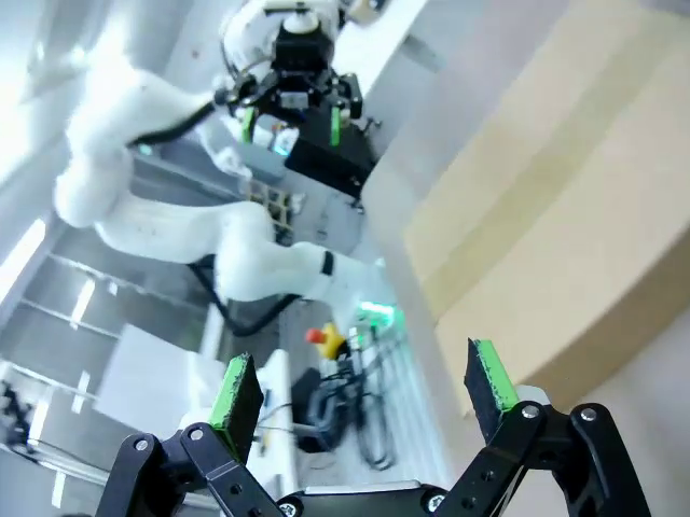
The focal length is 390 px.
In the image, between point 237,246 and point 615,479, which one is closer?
point 615,479

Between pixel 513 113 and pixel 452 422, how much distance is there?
1.107 ft

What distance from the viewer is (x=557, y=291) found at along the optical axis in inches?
9.21

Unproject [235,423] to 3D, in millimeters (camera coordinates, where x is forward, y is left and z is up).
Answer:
(115, 35, -50)

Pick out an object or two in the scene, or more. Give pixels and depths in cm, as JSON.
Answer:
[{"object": "box", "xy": [561, 215], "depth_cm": 24.8}]

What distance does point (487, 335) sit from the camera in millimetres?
280

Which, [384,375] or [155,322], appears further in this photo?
[155,322]

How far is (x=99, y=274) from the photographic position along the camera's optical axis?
9.398 feet

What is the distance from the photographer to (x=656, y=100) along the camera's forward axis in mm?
188

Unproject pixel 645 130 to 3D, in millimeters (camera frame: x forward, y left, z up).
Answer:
(195, -198, 90)

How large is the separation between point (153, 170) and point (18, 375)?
2933 millimetres

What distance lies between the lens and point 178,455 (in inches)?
3.71

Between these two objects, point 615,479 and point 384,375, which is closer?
point 615,479

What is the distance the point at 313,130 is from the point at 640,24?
7.777ft

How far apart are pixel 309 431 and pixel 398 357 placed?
1.045 feet

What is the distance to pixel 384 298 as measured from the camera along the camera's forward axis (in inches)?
31.37

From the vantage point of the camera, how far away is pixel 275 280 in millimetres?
700

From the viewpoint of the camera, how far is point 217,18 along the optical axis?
153.40 inches
